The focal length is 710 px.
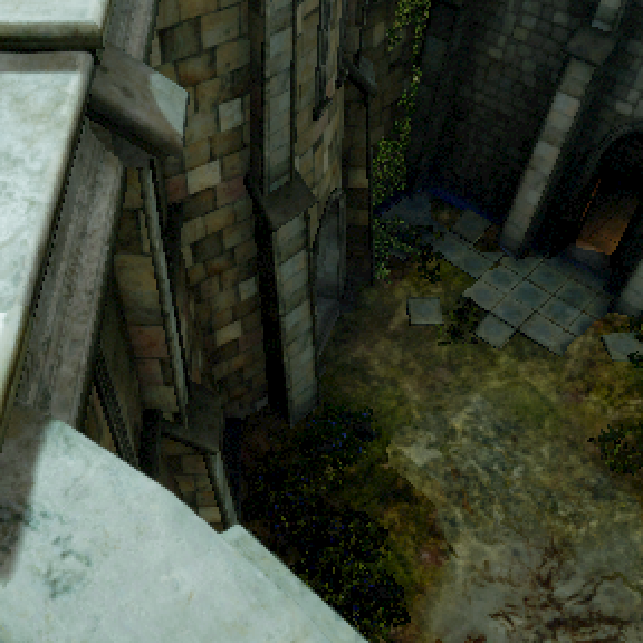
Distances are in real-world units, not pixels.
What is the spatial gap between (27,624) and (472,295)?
639 inches

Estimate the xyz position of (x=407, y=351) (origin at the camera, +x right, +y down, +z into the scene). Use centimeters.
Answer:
(195, 75, 1698)

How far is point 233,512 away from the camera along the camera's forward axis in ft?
37.8

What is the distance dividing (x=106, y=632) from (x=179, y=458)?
271 inches

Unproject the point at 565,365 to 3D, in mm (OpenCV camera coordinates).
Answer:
(5444, 1028, 16632)

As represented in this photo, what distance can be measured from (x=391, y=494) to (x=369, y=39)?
32.4 ft

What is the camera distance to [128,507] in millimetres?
2780

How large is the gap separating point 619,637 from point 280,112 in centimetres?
1058

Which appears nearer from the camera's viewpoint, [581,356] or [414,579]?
[414,579]

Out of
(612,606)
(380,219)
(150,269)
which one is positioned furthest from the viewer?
(380,219)

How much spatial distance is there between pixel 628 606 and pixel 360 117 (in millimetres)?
10399

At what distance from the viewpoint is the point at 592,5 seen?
14949mm

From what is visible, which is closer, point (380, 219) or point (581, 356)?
point (581, 356)

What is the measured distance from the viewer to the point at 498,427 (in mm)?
15580

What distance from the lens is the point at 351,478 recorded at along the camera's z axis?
14.4 m

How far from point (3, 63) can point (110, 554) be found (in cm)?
367

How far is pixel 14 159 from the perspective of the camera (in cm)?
413

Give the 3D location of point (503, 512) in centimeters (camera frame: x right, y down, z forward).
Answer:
(350, 377, 1417)

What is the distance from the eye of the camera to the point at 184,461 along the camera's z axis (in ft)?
30.4

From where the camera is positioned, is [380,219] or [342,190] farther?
[380,219]

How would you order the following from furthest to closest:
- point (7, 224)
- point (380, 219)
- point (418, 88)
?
1. point (380, 219)
2. point (418, 88)
3. point (7, 224)

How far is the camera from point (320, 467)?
14540 mm

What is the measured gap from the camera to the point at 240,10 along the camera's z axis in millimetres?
9242
